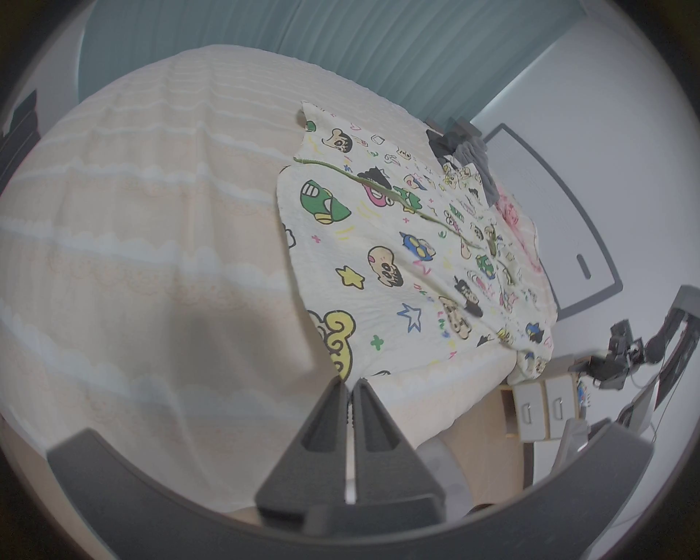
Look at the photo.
> quick q: the spot at (495, 333) farther from cam than the spot at (209, 427)? Format: JSON
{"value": true}
> quick check: the spot at (315, 141) or the spot at (437, 199) closer to cam? Format: JSON
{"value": "spot at (315, 141)"}
> What distance separates the spot at (495, 333) from the spot at (371, 234) (millimeters)? Format: JSON
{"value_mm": 220}
> What's the camera depth reading for the spot at (352, 218) (millimeters)? Format: JSON
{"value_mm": 163}
> Give me the range from the camera to the spot at (348, 229). (in millimeters) Format: JSON
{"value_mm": 156}
> Compute the depth of the spot at (371, 234) in camera coordinates. (in millimeters) Format: JSON
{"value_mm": 166}
